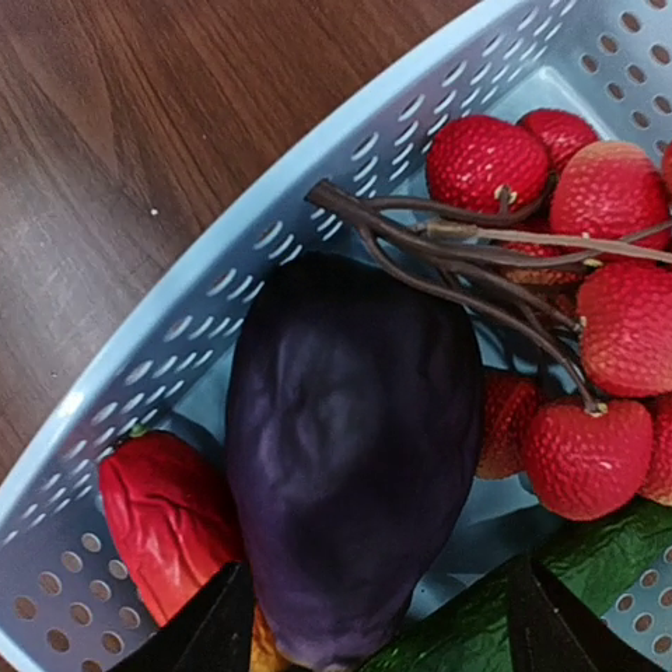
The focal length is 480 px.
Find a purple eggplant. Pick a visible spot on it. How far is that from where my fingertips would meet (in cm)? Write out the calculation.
Where the fingertips would meet: at (380, 587), depth ≈ 9.2 cm
Purple eggplant: at (346, 462), depth ≈ 10.6 cm
Ahead = object depth - fingertip depth = 10.6 - 9.2 = 1.4 cm
Right of the fingertips ≈ -0.8 cm
Down from the fingertips ≈ -2.5 cm
Distance = sqrt(ahead^2 + right^2 + down^2) = sqrt(1.4^2 + (-0.8)^2 + (-2.5)^2) = 3.0 cm
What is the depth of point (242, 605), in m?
0.089
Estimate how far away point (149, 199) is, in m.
0.168
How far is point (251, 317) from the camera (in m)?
0.119
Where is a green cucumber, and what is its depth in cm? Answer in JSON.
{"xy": [591, 576], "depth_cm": 13.7}
